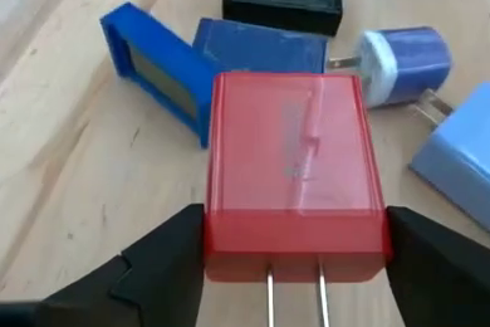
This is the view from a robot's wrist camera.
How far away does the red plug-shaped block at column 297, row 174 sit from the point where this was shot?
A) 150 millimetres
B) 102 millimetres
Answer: B
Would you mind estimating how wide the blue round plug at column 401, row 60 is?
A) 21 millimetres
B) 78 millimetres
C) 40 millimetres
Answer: C
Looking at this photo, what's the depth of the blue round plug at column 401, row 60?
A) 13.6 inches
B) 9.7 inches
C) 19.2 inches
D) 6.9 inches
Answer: D
